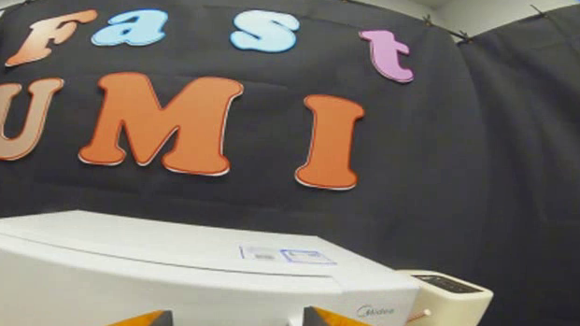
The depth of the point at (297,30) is 66.9 centimetres.
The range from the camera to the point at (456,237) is 54.1 centimetres.
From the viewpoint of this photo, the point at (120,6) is 68.4 centimetres away.
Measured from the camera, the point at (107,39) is 65.7 centimetres away.
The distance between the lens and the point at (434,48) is 64.8 centimetres.
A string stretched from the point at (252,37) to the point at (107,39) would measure 40.6 centimetres.
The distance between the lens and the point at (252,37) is 67.0 centimetres.
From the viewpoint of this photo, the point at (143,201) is 60.3 centimetres away.
